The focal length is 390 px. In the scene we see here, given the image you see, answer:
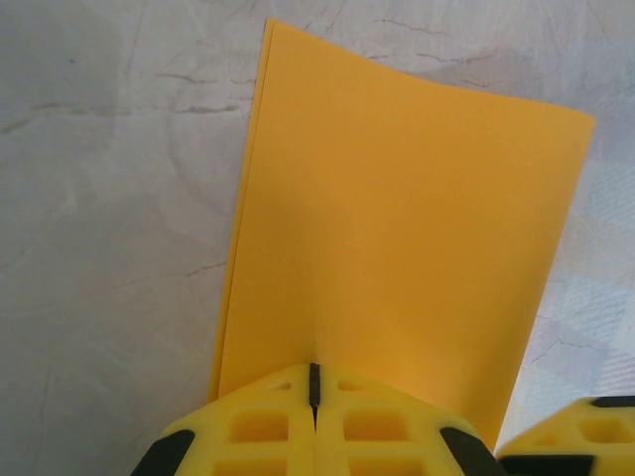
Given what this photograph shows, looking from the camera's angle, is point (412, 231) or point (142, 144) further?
point (412, 231)

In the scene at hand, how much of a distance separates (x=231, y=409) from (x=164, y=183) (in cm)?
4.1

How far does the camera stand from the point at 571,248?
172 mm

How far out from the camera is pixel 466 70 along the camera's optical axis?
96 mm

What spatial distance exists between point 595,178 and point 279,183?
159 mm

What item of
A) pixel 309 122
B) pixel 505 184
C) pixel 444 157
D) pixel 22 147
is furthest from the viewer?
pixel 505 184

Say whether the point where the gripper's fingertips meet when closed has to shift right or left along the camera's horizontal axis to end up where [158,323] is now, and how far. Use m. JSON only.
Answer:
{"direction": "left", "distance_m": 0.028}

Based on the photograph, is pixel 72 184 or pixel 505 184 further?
pixel 505 184

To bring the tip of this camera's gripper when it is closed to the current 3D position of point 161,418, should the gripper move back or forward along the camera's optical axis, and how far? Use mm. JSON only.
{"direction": "back", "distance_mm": 19}

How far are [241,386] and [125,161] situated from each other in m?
0.051

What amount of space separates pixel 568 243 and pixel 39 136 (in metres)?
0.189

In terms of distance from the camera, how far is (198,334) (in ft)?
0.240

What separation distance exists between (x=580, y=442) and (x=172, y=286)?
0.102m

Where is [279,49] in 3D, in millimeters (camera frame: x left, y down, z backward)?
(6, -32, -66)

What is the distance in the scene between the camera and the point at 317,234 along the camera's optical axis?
0.082 metres

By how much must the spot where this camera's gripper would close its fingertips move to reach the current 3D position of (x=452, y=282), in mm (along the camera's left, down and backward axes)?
(-42, -22, -24)

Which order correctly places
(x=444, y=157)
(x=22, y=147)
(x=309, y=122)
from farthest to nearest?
(x=444, y=157)
(x=309, y=122)
(x=22, y=147)

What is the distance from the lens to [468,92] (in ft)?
0.319

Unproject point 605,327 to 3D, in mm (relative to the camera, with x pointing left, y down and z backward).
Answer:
(-188, 57, -247)

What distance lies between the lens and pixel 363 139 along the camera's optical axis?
81 millimetres

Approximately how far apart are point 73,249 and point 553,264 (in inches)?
6.91

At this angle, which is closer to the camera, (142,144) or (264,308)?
(142,144)

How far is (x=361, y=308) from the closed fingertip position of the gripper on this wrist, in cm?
2.2

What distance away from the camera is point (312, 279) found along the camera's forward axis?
3.33 inches

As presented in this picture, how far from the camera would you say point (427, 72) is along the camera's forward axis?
0.289 feet

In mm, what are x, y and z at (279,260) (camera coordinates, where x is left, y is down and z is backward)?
(7, 4, -78)

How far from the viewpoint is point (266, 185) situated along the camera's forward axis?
0.237 feet
